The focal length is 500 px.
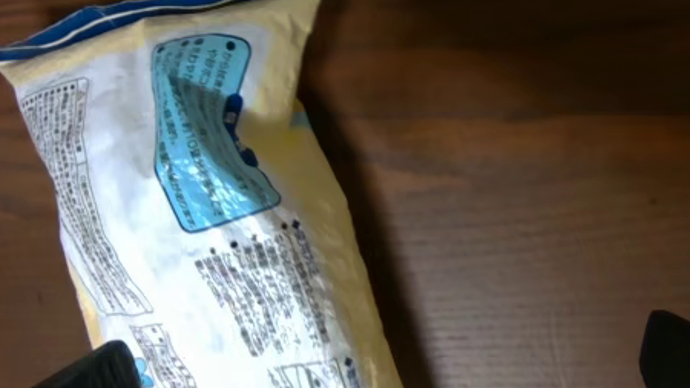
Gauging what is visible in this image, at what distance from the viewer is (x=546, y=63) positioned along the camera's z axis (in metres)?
0.165

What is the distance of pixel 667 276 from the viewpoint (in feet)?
0.533

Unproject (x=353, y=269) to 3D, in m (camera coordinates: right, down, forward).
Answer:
(0.003, 0.025, 0.165)

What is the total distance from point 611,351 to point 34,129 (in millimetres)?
213

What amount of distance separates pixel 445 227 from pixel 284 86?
76mm

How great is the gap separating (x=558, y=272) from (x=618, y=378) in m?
0.043

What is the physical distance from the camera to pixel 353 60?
18.2 centimetres

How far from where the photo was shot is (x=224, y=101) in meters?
0.153

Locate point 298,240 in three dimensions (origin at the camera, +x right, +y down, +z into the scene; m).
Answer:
(-0.014, 0.014, 0.150)

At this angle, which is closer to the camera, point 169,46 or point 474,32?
point 169,46

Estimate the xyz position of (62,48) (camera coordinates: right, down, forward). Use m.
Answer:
(-0.097, -0.050, 0.174)

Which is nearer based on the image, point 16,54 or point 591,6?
point 591,6

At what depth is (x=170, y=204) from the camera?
0.480ft

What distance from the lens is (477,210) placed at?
6.96 inches

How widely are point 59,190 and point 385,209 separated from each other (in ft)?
0.361

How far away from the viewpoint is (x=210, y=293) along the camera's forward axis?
6.15 inches

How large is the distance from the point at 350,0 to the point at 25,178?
16.4 cm

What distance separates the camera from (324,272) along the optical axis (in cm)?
15.4

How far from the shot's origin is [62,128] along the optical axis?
0.163 meters
